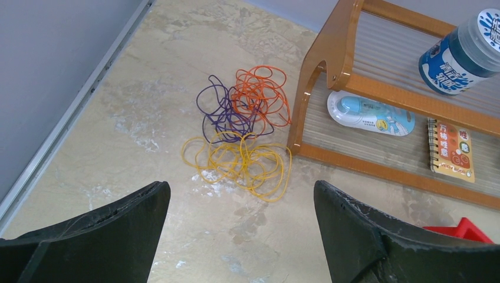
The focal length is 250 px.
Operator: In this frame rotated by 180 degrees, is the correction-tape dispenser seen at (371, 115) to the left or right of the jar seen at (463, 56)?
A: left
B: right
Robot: B
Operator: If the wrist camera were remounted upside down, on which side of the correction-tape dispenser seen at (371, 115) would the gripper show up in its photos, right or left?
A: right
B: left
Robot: A
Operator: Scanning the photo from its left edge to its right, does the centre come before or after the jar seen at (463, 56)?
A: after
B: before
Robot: B
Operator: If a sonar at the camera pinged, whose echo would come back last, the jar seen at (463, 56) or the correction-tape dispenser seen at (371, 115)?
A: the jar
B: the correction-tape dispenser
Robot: B
